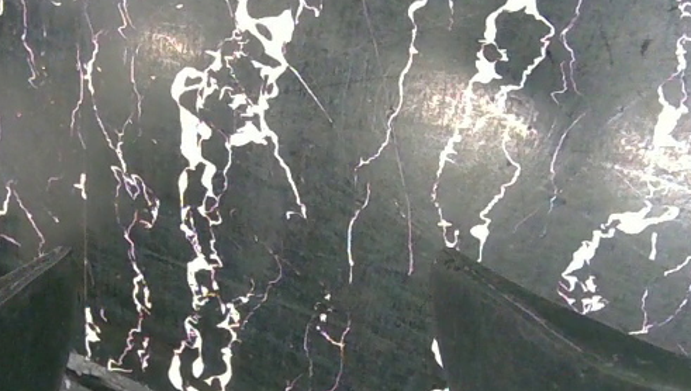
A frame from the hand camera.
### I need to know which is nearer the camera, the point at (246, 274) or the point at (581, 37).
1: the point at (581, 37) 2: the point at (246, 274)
1

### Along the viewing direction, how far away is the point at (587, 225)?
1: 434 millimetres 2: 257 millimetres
2

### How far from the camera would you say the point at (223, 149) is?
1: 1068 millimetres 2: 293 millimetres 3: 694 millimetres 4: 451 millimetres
2

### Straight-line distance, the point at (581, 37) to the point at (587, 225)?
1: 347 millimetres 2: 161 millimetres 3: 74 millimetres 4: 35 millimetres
3

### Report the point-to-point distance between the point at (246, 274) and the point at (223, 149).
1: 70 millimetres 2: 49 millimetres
1

